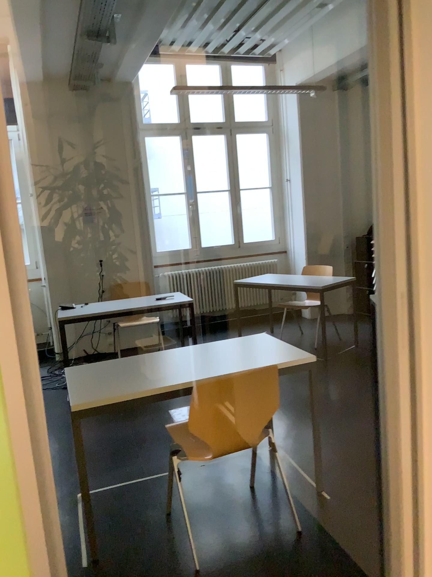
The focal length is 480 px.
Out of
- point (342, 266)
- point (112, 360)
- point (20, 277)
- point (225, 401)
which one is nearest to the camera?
point (20, 277)

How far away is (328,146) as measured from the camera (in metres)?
1.68

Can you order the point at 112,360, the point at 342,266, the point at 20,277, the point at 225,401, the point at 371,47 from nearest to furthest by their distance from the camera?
the point at 20,277 → the point at 371,47 → the point at 342,266 → the point at 225,401 → the point at 112,360

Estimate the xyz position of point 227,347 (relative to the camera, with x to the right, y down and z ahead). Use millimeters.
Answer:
(68, 362, 2674)

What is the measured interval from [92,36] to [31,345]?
3.47 m

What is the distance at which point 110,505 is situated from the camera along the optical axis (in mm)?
2490

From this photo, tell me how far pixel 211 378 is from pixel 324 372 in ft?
1.53

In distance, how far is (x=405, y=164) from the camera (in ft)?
4.42

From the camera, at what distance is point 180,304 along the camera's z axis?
4.44 meters

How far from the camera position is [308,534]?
215 centimetres

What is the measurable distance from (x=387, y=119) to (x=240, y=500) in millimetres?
1961

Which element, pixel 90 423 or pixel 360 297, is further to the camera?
pixel 90 423

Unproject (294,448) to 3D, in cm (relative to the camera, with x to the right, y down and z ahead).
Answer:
(38, 80, 231)

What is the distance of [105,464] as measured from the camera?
9.57 ft

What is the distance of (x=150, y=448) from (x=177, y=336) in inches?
70.2

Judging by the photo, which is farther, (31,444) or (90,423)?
(90,423)

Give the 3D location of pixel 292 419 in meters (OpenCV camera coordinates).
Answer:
(0.37, 0.65, 2.28)

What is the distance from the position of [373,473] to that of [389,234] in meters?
0.86

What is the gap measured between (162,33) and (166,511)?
133 inches

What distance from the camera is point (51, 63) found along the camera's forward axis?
4270 mm

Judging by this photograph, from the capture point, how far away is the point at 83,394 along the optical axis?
215 cm

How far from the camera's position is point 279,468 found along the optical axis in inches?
102

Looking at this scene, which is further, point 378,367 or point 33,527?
point 378,367
